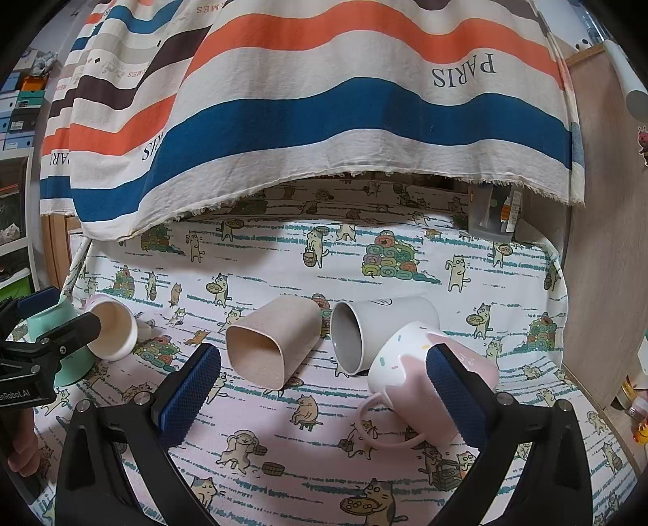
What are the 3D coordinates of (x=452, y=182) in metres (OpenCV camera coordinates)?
(0.262, -0.185, 0.435)

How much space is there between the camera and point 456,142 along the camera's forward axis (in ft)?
0.919

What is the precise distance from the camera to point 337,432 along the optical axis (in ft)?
0.597

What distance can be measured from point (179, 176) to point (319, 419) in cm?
29.0

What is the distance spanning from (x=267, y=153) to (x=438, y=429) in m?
0.316

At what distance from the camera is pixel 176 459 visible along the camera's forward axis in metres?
0.128

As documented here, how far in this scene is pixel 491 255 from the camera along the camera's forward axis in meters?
0.294

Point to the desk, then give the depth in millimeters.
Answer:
[324,445], 168 millimeters

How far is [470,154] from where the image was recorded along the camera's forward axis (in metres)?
0.263

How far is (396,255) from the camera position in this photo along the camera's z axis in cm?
31.7

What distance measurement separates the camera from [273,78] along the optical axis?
229 millimetres

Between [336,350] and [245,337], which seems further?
[336,350]

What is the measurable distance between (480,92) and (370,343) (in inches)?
13.13

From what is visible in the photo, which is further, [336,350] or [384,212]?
[384,212]

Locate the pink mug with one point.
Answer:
(409, 372)

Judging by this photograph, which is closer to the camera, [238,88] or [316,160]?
[238,88]

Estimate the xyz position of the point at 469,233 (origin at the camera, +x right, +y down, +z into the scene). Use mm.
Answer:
(219, -60, 326)

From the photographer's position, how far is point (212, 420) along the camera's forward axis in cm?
18.0

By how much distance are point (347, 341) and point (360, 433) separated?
0.138m
